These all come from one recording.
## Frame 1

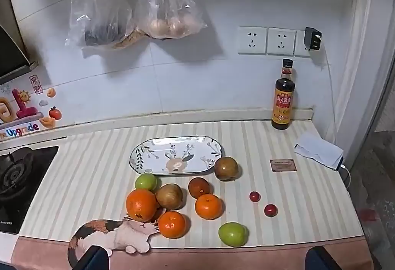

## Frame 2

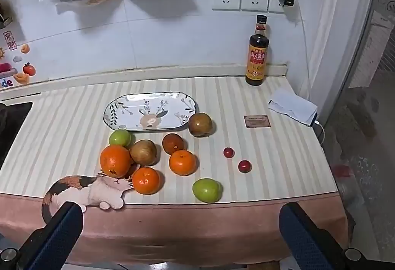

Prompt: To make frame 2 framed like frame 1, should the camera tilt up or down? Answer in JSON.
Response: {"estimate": "up"}

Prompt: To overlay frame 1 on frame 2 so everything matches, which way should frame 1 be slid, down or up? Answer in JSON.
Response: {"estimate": "up"}

